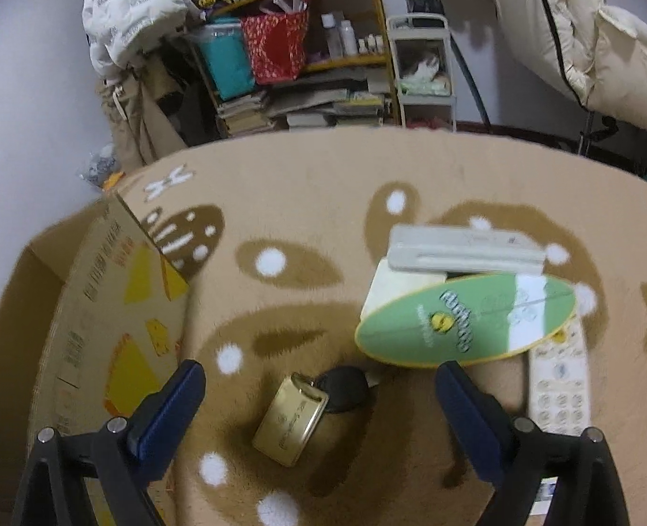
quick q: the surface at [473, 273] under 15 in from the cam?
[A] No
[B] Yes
B
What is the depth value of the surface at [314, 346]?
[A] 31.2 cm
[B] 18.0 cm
B
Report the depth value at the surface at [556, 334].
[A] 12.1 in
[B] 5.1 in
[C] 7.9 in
B
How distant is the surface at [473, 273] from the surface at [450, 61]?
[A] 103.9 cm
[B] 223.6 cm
A
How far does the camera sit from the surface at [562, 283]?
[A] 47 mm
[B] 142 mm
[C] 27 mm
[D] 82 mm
B
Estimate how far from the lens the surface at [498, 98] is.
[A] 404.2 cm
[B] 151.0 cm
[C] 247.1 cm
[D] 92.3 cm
D
